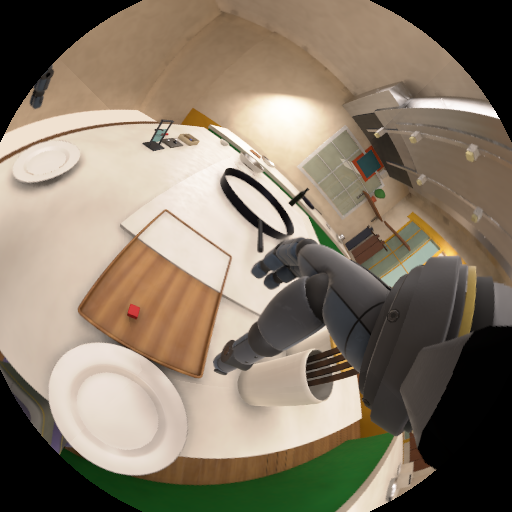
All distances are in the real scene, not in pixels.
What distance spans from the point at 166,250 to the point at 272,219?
822 millimetres

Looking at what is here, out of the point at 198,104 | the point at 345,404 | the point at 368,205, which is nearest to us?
the point at 345,404

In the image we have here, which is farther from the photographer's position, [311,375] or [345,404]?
[345,404]

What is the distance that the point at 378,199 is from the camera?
3908 millimetres

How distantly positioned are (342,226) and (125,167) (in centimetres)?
526.0

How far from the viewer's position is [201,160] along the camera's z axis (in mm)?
936

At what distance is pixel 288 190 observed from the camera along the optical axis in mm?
2751

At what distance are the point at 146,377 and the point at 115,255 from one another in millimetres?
270

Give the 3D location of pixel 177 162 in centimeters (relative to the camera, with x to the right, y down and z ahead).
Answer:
(-40.7, -48.5, 71.7)

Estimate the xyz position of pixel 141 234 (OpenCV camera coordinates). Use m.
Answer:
(-0.297, -0.056, 0.366)

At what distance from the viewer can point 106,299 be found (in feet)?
0.755

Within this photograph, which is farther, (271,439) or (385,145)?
(385,145)

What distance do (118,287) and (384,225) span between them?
565.0 cm

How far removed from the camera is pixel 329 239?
3.321 meters

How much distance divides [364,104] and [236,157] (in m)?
2.930

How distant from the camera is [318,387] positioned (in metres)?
0.278

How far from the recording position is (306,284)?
0.073 metres

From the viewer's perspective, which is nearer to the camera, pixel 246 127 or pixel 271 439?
pixel 271 439

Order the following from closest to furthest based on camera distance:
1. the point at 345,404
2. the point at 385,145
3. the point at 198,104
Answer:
the point at 345,404 < the point at 385,145 < the point at 198,104

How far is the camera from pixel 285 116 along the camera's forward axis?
2.936 m

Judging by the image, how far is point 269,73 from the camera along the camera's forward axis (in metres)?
2.215

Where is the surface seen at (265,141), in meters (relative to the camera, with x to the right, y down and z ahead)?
(0.227, -2.732, 3.383)

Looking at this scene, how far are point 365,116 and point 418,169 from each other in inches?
58.39
